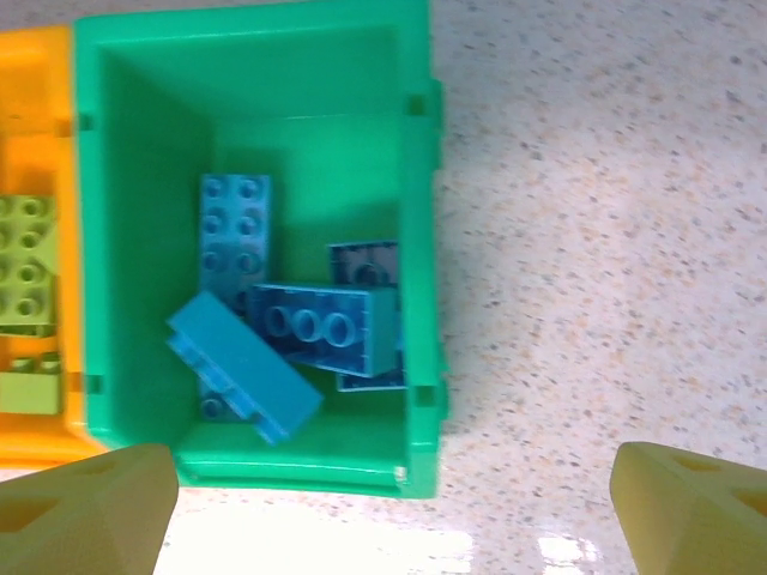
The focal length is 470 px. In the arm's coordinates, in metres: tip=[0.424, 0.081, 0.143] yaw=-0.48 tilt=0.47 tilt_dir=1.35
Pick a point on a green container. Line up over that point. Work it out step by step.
Green container: at (420, 180)
Going straight down, the gripper lands at: (413, 403)
Gap right in the image ≈ 0.003 m
Gap up in the image ≈ 0.068 m
Image right, in the arm's axes = (cos(yaw), sin(yaw)) = (cos(-0.48), sin(-0.48)) = (0.887, -0.462)
Image up, in the arm's axes = (-sin(yaw), cos(yaw)) = (0.462, 0.887)
Move = gap right × image right + gap up × image up = 0.003 × (0.887, -0.462) + 0.068 × (0.462, 0.887) = (0.034, 0.059) m
New position = tip + move = (0.424, 0.081) + (0.034, 0.059) = (0.458, 0.140) m
Distance to move = √(0.034² + 0.059²) = 0.068 m
Lined up before the move (within 0.02 m)? 0.068 ≥ 0.02, so no
